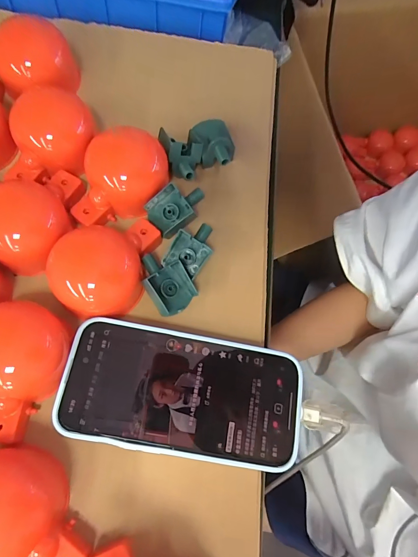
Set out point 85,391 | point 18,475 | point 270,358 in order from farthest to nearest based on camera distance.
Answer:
point 270,358, point 85,391, point 18,475

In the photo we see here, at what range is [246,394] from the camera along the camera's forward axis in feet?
0.680

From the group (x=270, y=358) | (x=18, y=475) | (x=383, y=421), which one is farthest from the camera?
(x=383, y=421)

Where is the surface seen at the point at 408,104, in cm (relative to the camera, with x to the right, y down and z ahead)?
(43.0, -37.1, 76.7)

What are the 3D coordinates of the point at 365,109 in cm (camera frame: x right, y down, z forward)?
(33.6, -35.9, 76.0)

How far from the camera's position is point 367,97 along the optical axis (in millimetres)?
733

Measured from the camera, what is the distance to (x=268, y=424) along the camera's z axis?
7.95 inches

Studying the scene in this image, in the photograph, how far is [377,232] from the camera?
1.067 ft

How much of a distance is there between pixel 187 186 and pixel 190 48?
15.4 cm

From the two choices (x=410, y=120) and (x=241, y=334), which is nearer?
(x=241, y=334)

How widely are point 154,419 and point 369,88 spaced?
0.784 m

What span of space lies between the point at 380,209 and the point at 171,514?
308mm

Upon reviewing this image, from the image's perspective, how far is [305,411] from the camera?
0.686 feet

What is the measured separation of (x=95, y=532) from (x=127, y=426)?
0.061 m

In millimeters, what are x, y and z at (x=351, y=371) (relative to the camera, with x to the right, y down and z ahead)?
(169, 111, 386)

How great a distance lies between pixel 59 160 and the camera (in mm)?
258

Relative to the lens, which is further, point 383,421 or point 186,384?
point 383,421

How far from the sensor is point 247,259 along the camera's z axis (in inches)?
10.29

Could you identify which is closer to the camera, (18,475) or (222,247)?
(18,475)

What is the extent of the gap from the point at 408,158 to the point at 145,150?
0.774 meters

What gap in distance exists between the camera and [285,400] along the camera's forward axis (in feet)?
0.685

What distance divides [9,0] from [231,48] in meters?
0.213

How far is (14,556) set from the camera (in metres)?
0.150
